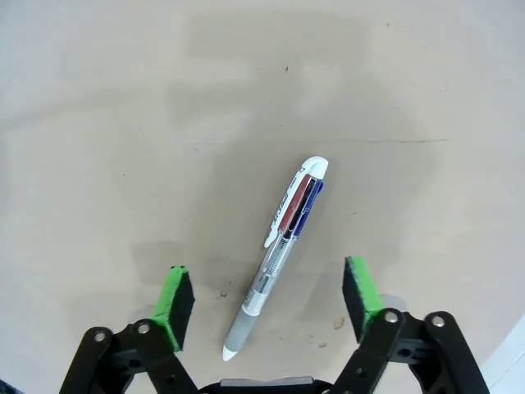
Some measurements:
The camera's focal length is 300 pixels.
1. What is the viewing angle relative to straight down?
23°.
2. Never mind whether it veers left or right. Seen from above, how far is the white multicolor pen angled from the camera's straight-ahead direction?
24°.
